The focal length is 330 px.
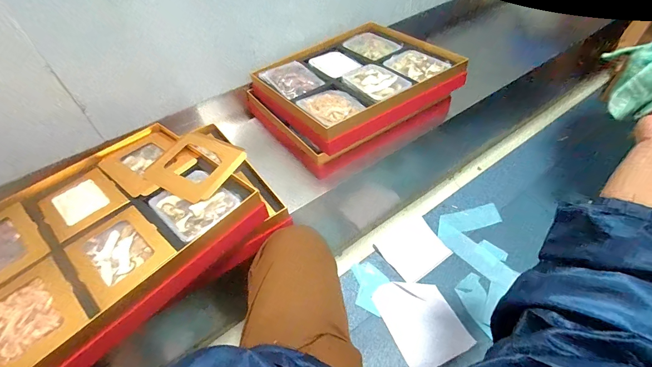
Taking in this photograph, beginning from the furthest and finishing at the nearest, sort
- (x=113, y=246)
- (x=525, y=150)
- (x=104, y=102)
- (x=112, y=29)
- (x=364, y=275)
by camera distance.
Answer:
(x=525, y=150) → (x=364, y=275) → (x=104, y=102) → (x=112, y=29) → (x=113, y=246)

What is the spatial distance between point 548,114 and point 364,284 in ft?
3.620

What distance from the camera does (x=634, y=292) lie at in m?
0.258

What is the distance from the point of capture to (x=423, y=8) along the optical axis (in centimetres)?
130.5

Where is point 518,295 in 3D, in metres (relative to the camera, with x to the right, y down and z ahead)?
(0.186, 0.109, 0.316)

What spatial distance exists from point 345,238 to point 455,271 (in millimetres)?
366

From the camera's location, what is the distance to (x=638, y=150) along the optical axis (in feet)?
1.031

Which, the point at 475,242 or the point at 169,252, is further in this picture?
the point at 475,242

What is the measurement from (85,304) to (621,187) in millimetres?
689

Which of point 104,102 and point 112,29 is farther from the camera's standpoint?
point 104,102

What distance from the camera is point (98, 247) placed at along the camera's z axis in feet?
1.906

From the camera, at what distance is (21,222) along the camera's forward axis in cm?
63.9

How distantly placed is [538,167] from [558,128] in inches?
7.89

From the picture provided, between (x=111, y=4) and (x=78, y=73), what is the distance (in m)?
0.186

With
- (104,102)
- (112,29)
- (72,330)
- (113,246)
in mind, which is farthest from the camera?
(104,102)

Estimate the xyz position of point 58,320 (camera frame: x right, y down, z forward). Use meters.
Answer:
(-0.400, 0.204, 0.487)

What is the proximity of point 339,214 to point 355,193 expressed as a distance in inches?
3.17

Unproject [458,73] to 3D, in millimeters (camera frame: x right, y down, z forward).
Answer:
(353, -293, 869)

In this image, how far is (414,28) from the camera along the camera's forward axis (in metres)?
1.367

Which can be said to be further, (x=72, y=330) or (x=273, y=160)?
(x=273, y=160)

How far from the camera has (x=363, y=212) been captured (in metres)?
1.043

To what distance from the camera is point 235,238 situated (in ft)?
2.015

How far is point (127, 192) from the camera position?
665mm
